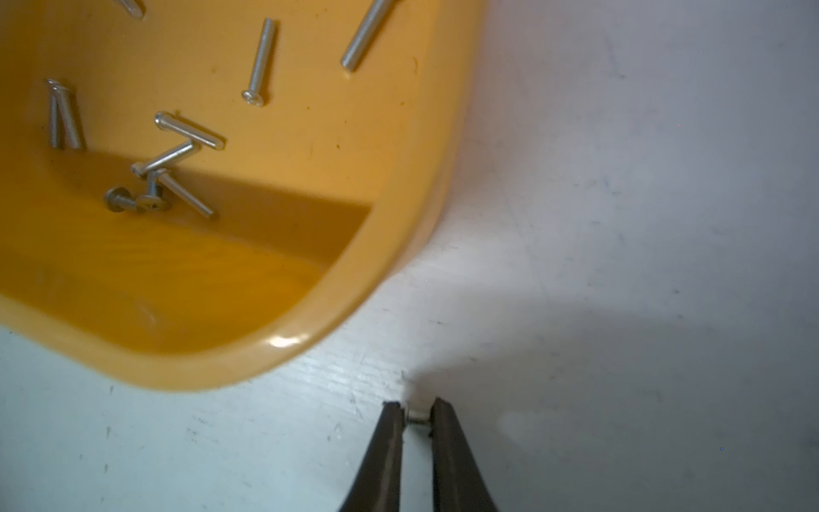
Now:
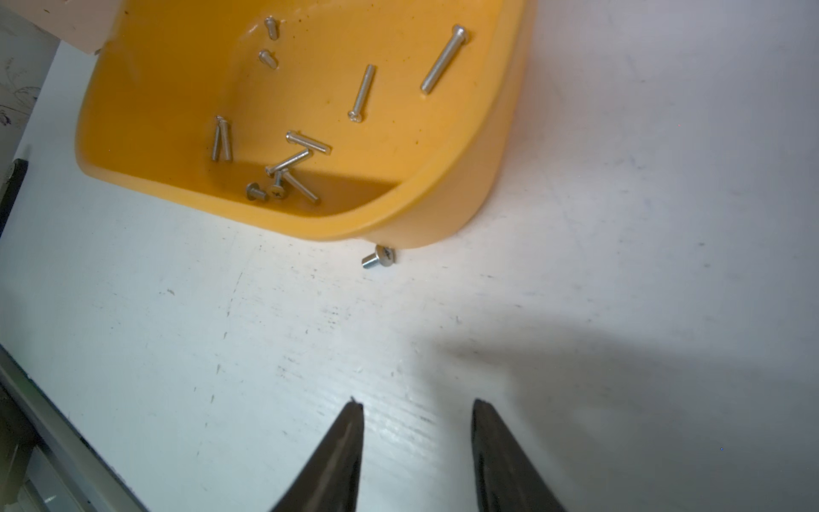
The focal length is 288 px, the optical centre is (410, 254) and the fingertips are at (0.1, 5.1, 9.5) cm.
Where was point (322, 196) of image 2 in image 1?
[219, 209]
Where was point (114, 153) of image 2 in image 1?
out of view
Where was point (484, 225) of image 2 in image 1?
[432, 257]
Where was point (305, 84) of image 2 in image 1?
[178, 39]
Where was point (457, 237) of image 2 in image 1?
[400, 272]
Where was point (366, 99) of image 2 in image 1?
[267, 72]
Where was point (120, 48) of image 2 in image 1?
out of view
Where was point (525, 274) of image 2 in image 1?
[481, 321]
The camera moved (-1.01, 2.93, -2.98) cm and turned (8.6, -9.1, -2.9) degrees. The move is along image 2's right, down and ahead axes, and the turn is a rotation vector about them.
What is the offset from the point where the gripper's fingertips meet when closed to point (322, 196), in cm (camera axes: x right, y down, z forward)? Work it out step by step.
Match in image 1: (219, 209)
Lens distortion: small
With the camera's turn undone = (219, 209) rotated by (-8.6, 9.1, 2.9) degrees = (282, 247)
Disparity in y = 247 - 196 = 51 px
Pixels from centre = 247 - 254 = -7 px
Depth = (focal length * move down - pixels from centre * move ahead) / disparity = (288 * 2.93 - (-7) * (-2.98)) / 51 = (843.84 - 20.86) / 51 = 822.98 / 51 = 16.1 cm
Right of the camera: about -4.9 cm
Down from the camera: about -3.0 cm
Offset = (right, down, depth) - fingertips = (-4.9, -3.0, 16.1) - (0.1, 5.1, 9.5) = (-5.0, -8.1, 6.6) cm
Between the fingers? no
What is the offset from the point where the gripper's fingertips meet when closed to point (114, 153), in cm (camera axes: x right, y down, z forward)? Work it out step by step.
Match in image 1: out of view, so can't triangulate
Depth: about 16.6 cm
Right of the camera: about -17.2 cm
Down from the camera: about -5.4 cm
Offset = (right, down, depth) - fingertips = (-17.2, -5.4, 16.6) - (0.1, 5.1, 9.5) = (-17.3, -10.5, 7.1) cm
Between the fingers? no
